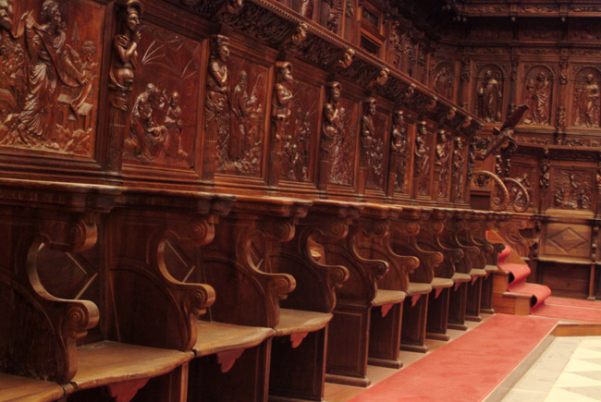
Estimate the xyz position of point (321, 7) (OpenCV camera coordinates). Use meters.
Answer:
(0.25, -2.28, 8.88)

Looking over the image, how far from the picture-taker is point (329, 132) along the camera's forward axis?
492cm

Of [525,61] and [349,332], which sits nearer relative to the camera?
[349,332]

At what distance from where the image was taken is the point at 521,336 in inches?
275

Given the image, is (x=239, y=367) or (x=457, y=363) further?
(x=457, y=363)

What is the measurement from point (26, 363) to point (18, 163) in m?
0.73

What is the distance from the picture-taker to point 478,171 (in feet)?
34.5

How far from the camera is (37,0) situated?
103 inches

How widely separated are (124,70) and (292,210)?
970 mm

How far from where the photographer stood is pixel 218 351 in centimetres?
291

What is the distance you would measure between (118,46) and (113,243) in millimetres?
772

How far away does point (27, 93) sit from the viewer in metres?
2.63

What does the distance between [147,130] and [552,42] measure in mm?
11694

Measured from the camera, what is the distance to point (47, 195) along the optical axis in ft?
7.25

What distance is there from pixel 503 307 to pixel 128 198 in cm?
652

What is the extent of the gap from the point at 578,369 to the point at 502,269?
90.3 inches

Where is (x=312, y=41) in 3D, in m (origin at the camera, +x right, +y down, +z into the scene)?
(0.07, -0.96, 4.50)

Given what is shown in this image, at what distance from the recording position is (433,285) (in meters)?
5.92

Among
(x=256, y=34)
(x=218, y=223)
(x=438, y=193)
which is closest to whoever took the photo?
(x=218, y=223)

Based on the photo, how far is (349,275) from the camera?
14.3 ft

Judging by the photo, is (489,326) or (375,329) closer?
(375,329)

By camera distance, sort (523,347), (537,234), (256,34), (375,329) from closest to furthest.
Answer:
1. (256,34)
2. (375,329)
3. (523,347)
4. (537,234)

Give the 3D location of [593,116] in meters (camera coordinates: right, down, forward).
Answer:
(5.21, -1.50, 13.38)
